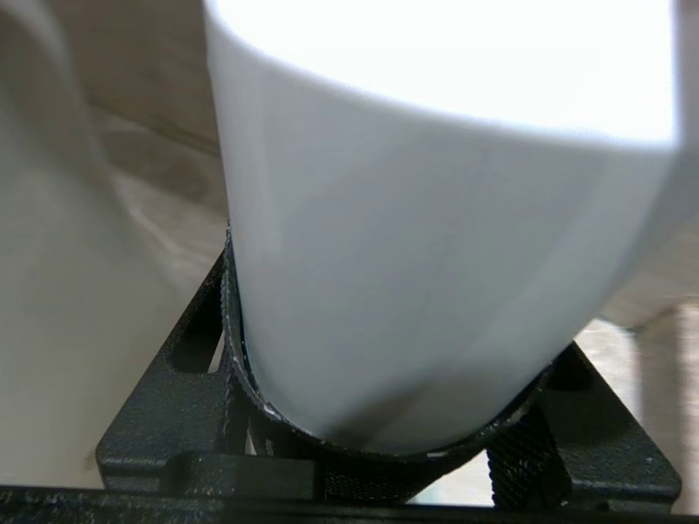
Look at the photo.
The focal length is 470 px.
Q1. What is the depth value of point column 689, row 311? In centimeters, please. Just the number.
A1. 31.7

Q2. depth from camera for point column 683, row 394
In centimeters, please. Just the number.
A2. 30.1

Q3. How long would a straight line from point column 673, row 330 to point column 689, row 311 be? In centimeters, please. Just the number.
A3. 1.7

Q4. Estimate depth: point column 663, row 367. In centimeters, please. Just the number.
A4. 32.3

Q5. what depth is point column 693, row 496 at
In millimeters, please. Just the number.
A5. 266

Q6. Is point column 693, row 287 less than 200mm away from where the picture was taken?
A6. No.

